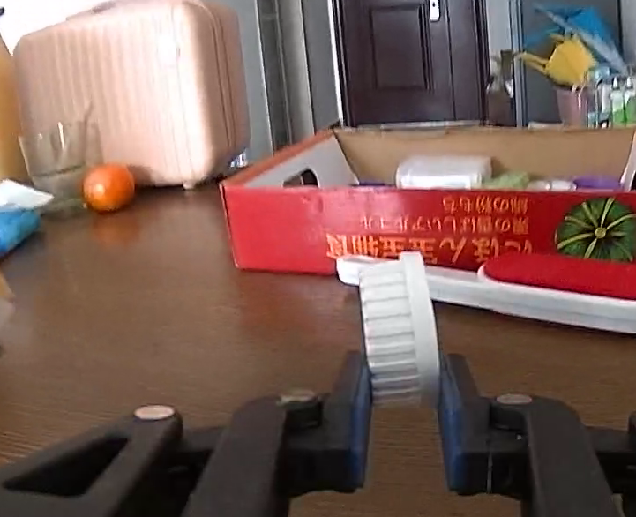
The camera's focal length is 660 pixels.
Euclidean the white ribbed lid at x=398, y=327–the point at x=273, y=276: 386mm
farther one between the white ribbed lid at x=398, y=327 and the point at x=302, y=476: the white ribbed lid at x=398, y=327
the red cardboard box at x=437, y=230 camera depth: 451mm
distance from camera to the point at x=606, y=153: 583mm
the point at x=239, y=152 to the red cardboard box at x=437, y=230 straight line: 466mm
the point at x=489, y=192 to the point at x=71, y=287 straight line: 359mm
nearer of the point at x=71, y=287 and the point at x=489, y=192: the point at x=489, y=192
